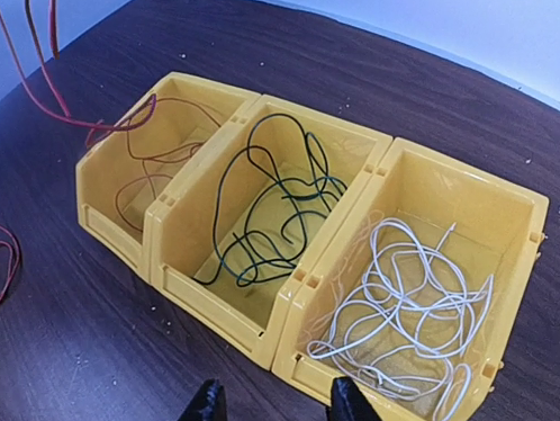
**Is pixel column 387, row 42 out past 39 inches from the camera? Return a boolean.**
false

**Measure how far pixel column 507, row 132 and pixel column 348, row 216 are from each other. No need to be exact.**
about 9 inches

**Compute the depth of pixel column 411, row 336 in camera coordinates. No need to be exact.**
about 10 inches

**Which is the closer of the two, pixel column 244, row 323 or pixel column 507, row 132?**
pixel column 244, row 323

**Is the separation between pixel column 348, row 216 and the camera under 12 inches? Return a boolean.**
true

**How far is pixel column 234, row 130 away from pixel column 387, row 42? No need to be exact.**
about 11 inches

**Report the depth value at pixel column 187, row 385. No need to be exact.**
about 11 inches

